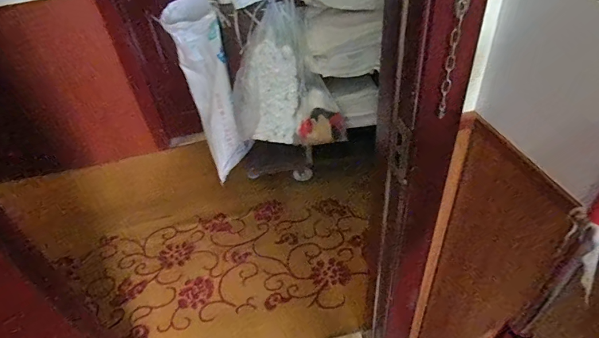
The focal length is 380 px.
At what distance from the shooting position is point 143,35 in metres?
1.93

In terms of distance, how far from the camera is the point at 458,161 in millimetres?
724

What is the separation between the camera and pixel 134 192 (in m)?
1.93

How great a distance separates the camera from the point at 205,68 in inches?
63.52

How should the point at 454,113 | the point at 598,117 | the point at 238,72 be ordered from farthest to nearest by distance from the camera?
the point at 238,72, the point at 454,113, the point at 598,117

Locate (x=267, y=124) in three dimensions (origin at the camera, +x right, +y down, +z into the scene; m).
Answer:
(-0.140, -0.192, 1.623)

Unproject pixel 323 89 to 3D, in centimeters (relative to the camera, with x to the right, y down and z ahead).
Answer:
(9.3, -31.8, 151.5)

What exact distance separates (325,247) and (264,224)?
322 mm

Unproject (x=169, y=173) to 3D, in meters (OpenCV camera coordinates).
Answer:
(-0.702, 0.027, 1.993)

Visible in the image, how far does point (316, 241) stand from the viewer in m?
1.75

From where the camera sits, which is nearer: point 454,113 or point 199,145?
point 454,113

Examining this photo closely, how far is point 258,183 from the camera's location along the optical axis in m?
1.99

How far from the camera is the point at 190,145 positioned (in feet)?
6.72

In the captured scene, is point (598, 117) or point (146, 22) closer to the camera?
point (598, 117)

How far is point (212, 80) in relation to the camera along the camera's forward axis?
1638 millimetres

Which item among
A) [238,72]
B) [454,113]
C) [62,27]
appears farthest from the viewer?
[62,27]

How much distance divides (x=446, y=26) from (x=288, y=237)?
4.482 ft

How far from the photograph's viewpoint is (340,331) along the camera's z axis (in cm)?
150.9

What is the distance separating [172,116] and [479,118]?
1.86m

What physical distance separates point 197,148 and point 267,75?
0.76m

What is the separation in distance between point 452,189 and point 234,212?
4.446 feet

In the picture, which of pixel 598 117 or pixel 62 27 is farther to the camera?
pixel 62 27

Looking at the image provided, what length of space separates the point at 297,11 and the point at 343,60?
24.4 cm
